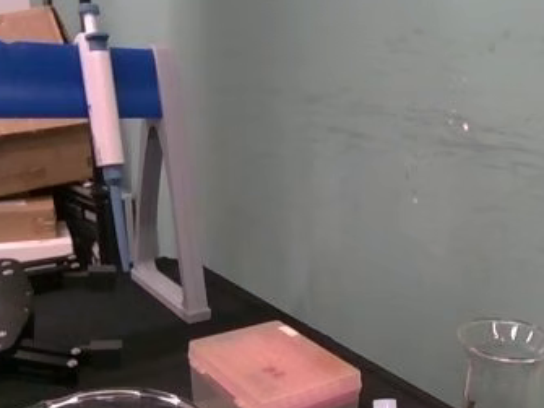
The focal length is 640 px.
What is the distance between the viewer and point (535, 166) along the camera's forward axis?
71.4cm

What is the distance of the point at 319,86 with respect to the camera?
1061 millimetres

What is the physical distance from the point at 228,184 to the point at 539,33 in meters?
0.804

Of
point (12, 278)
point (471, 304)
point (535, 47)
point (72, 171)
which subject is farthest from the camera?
point (72, 171)

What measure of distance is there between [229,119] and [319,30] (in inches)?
13.93

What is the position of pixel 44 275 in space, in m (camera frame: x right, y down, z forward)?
(-0.152, 0.050, 0.457)

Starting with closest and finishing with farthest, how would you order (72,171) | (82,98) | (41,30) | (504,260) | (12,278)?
1. (12,278)
2. (82,98)
3. (504,260)
4. (41,30)
5. (72,171)

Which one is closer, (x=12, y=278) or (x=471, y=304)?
(x=12, y=278)

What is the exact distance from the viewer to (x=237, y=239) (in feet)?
4.529

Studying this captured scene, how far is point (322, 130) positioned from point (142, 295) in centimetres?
44.1

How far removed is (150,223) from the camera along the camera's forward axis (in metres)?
0.778

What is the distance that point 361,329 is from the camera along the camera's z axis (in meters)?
1.044

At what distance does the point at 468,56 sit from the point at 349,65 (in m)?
0.239

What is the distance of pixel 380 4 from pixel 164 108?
15.60 inches

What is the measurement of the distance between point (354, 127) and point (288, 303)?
405mm

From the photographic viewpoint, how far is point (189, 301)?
2.231ft

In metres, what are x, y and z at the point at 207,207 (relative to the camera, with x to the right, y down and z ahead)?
(-0.142, 0.010, 1.493)

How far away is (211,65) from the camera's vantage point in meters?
1.373

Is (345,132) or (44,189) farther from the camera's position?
(44,189)

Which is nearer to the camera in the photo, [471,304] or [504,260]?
[504,260]

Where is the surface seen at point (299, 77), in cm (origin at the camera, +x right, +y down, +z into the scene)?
(5.0, -21.2, 110.8)

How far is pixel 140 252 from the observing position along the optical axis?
31.10 inches

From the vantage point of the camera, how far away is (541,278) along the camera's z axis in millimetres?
722
